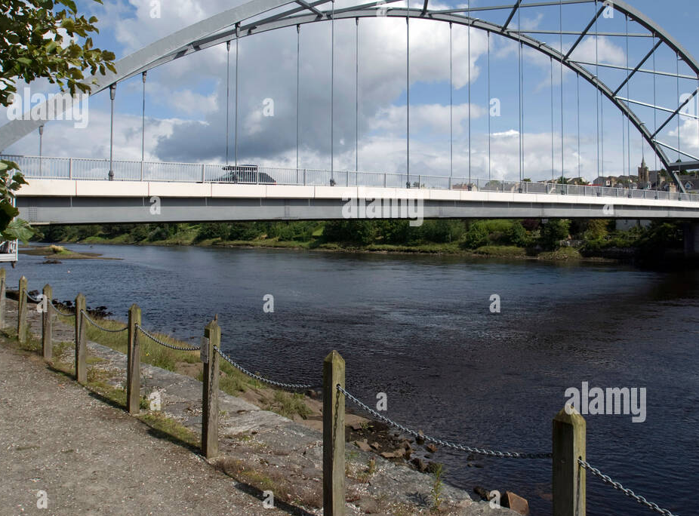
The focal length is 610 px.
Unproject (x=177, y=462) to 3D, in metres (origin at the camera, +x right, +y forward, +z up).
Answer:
(-1.82, 6.64, -2.17)

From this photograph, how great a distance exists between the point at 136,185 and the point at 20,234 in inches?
505

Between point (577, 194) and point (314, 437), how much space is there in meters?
27.9

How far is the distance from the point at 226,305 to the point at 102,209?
13788mm

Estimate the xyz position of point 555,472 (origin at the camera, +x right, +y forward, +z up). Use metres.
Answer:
(1.35, 3.94, -1.40)

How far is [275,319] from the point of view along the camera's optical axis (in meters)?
25.0

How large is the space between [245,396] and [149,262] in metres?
53.2

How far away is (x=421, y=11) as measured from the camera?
31.5 meters

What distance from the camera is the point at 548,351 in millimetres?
19960

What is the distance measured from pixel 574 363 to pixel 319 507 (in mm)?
14355

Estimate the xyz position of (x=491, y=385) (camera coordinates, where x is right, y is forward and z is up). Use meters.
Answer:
(3.66, 15.46, -3.28)

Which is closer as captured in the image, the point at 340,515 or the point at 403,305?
the point at 340,515

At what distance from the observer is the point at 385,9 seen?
29.8 meters

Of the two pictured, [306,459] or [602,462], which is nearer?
[306,459]

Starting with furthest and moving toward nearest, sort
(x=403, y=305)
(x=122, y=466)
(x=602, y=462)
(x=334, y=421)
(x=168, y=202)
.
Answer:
(x=403, y=305) > (x=168, y=202) > (x=602, y=462) > (x=122, y=466) > (x=334, y=421)

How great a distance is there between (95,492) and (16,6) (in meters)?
4.45

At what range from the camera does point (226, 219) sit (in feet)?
59.9

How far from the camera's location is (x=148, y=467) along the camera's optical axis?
21.2 feet

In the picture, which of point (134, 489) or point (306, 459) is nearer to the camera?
point (134, 489)

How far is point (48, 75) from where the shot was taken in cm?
631

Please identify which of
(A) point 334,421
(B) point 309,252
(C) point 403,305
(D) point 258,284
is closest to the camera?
(A) point 334,421

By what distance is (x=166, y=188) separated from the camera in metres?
17.0

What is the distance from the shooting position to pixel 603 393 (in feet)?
48.2
